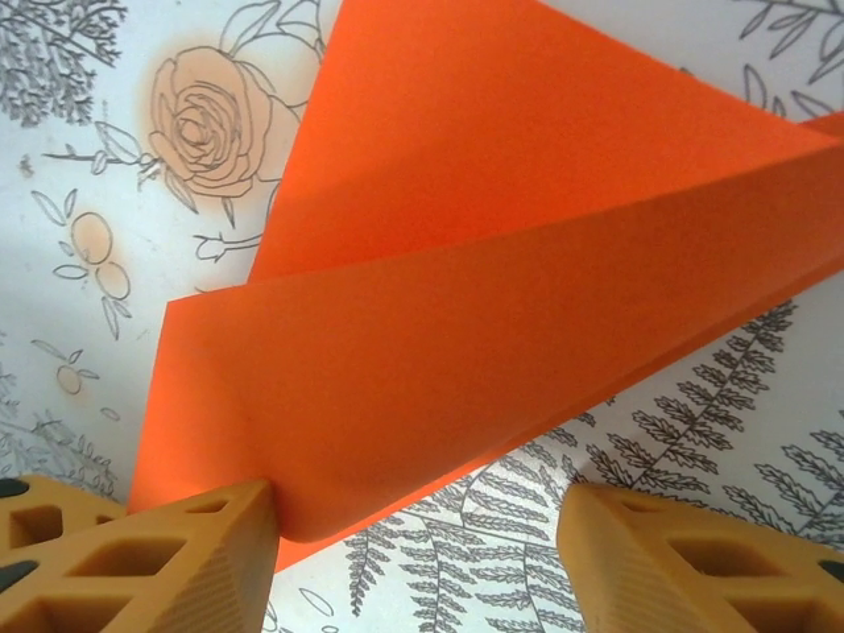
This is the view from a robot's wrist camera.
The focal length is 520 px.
gripper tip distance to the orange paper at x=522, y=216: 5.4 cm.
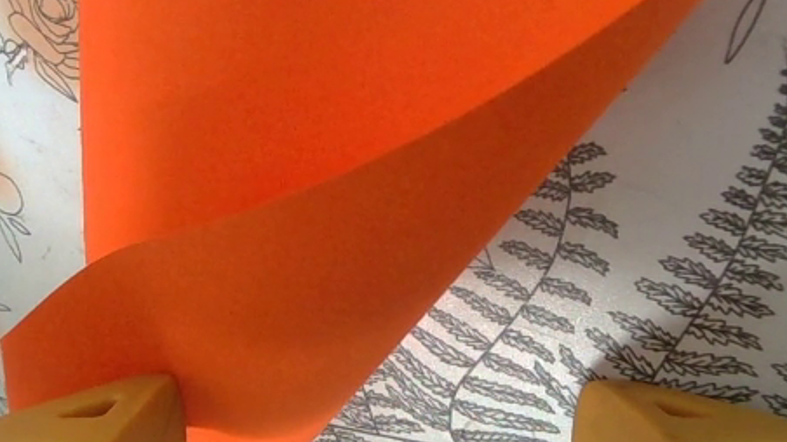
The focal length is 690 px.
gripper tip distance to the orange paper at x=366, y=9: 5.3 cm.
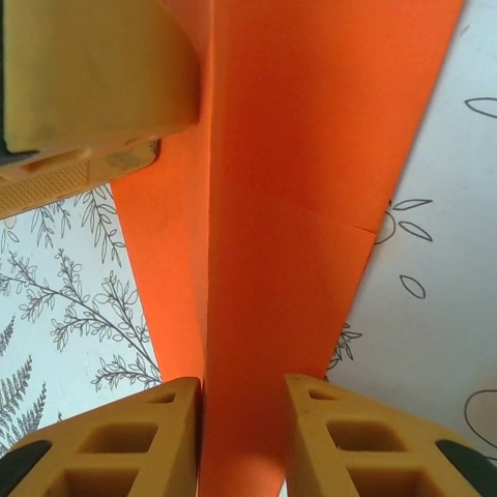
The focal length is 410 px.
gripper tip distance to the orange sheet at x=251, y=225: 3.9 cm.
